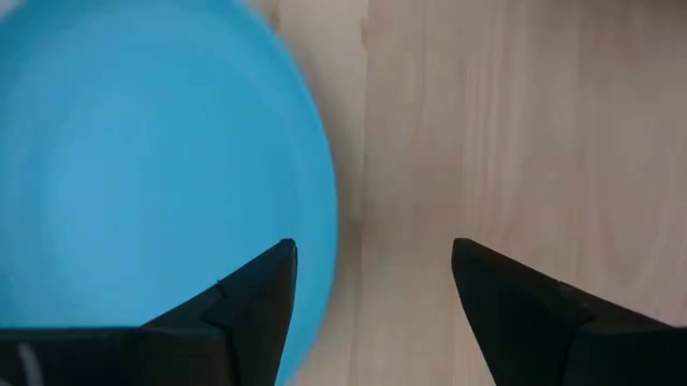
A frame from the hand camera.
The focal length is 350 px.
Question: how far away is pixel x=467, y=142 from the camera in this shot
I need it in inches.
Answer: It's about 6 inches away.

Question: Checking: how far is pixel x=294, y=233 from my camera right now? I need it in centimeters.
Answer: Its depth is about 18 centimeters.

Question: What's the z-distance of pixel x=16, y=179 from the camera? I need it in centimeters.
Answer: Estimated at 21 centimeters.

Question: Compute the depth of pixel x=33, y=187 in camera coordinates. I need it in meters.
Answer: About 0.21 meters from the camera.

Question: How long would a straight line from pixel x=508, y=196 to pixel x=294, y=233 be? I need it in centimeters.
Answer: Looks like 11 centimeters.

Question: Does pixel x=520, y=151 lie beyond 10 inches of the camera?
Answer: Nope

